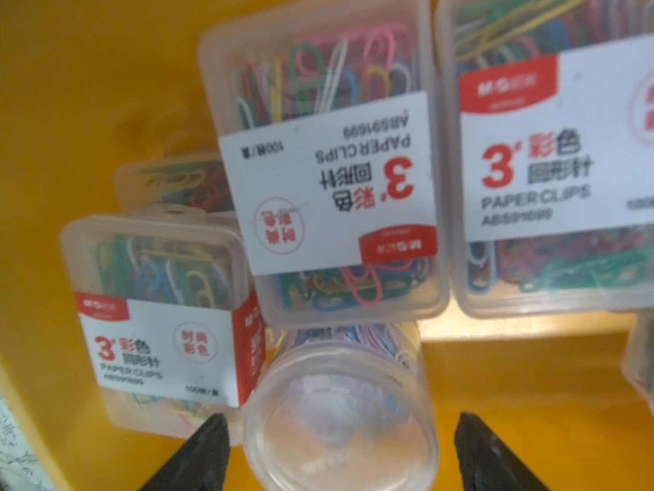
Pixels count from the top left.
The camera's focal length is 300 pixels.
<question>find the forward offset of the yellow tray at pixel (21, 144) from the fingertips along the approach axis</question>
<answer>Approximately 0.023 m</answer>
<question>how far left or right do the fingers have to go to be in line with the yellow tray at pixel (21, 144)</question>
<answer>Left 0.085 m</answer>
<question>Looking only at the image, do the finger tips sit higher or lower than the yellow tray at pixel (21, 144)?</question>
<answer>Lower</answer>
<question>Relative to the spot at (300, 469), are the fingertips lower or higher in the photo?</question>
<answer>Higher</answer>
